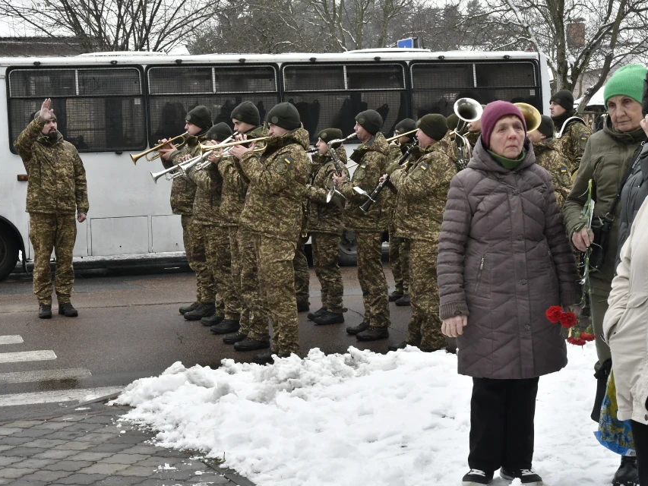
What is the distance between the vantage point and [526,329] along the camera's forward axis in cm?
447

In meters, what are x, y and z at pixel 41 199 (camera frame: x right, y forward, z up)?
(-3.00, 10.09, 0.46)

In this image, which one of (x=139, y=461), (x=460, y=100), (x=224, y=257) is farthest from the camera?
(x=224, y=257)

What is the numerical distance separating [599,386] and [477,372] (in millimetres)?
649

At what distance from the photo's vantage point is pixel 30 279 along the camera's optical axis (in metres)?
13.9

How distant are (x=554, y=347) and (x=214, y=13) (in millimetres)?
19454

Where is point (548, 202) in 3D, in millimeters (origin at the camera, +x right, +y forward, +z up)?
(1083, 4608, 196)

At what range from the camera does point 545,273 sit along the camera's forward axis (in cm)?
452

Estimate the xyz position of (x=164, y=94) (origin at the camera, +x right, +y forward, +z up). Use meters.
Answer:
(-2.35, 14.02, 2.19)

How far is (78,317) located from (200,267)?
1.60 m

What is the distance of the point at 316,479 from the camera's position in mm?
4726

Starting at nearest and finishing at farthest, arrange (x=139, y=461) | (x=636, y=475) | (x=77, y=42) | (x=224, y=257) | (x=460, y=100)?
(x=636, y=475), (x=139, y=461), (x=460, y=100), (x=224, y=257), (x=77, y=42)

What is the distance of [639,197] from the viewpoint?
383cm

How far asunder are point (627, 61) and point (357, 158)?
21743mm

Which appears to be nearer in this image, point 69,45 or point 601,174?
point 601,174

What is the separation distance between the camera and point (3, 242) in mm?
13519

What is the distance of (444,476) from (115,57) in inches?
416

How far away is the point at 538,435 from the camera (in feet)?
17.6

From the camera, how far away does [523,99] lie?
612 inches

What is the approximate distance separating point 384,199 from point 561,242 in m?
4.55

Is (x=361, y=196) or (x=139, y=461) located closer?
(x=139, y=461)

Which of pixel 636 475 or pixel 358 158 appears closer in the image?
pixel 636 475

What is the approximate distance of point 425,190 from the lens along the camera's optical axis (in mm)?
7758
